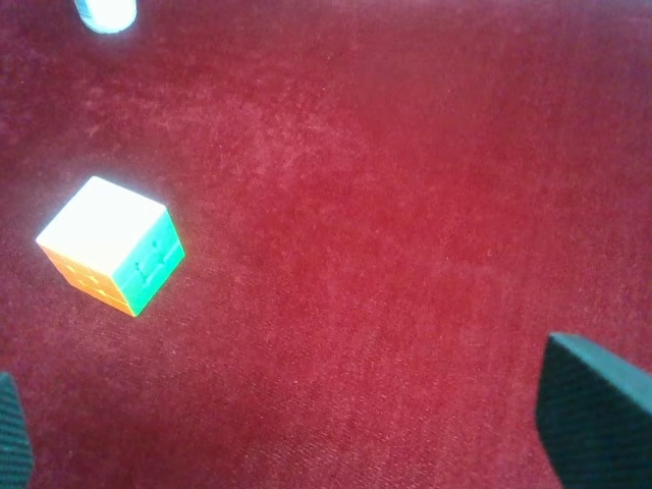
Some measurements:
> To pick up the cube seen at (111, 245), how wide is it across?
Approximately 7.8 cm.
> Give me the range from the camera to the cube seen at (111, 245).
37.5 cm from the camera.
